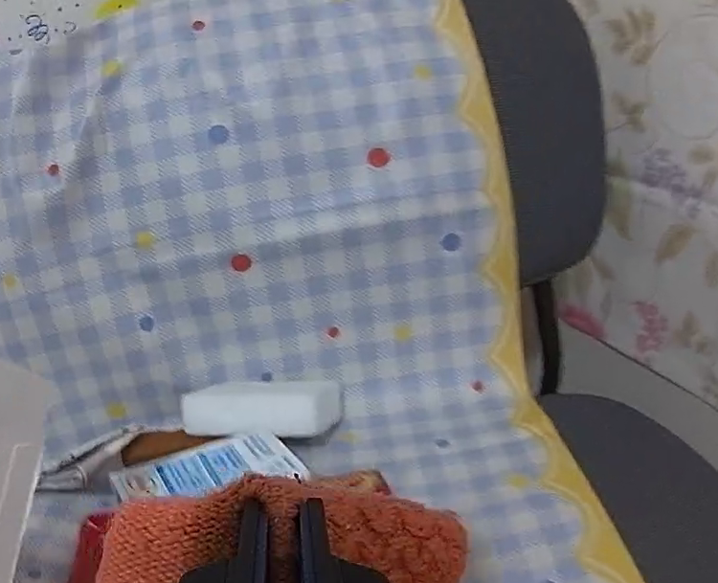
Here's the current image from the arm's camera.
Find the chair seat and give the pixel. (712, 553)
Estimate the real-world distance between pixel (227, 422) and pixel (489, 151). ~278 mm
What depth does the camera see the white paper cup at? no white paper cup in view
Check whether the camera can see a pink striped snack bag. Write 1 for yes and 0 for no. 0
